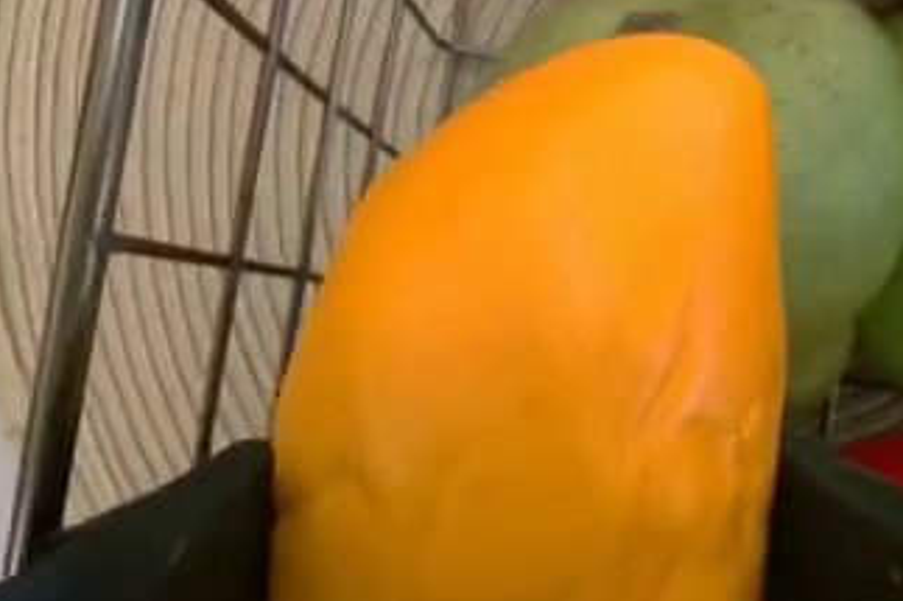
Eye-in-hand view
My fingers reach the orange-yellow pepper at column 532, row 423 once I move 0 mm to the right, 17 mm up and 20 mm back.
